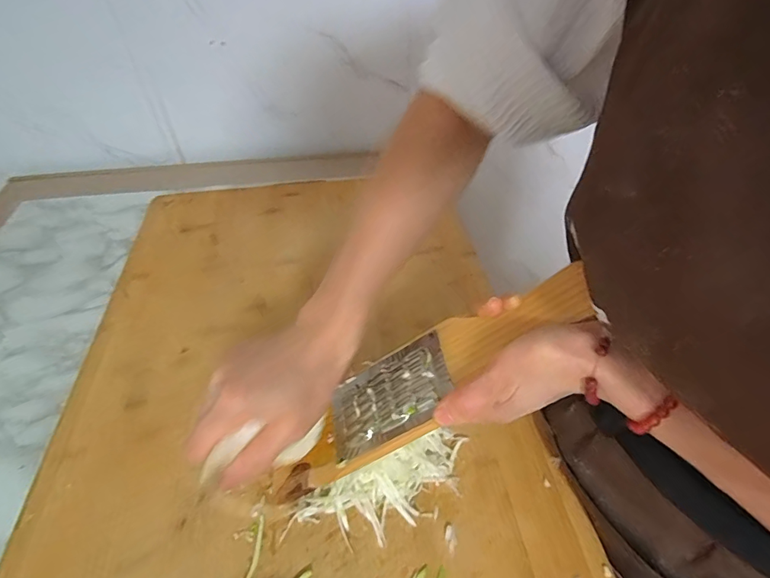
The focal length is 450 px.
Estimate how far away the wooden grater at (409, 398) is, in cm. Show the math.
Edges: (272, 478), (587, 288)
True span ≈ 26.2 cm
Span in the image = sqrt((587 - 272)^2 + (478 - 288)^2) = 368 px
Distance = focal length * true span / span in the image = 450 * 26.2 / 368 = 32.0 cm
